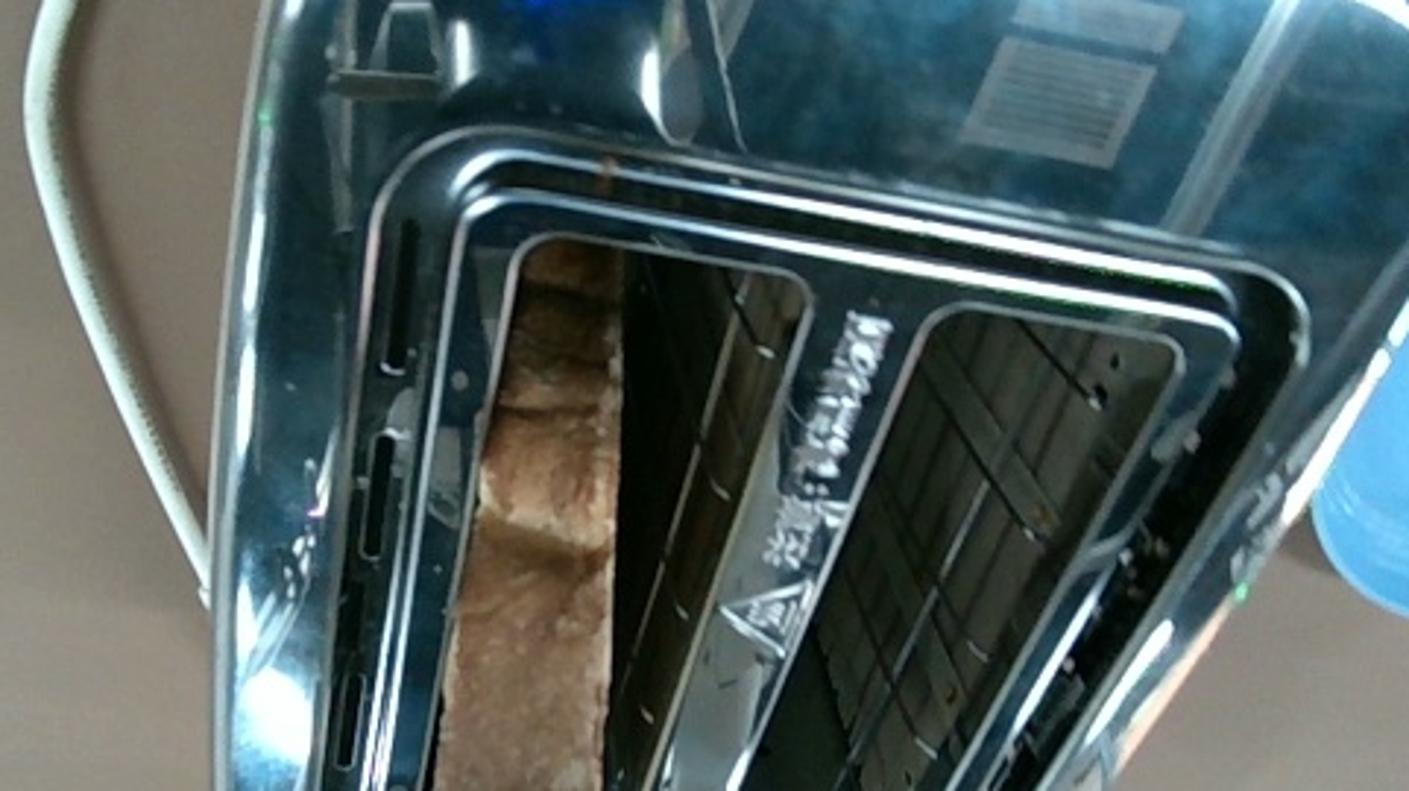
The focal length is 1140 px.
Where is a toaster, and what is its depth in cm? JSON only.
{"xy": [1017, 136], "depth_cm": 12.7}
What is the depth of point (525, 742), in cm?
13.2
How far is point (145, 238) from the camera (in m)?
0.319
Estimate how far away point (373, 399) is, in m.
0.143
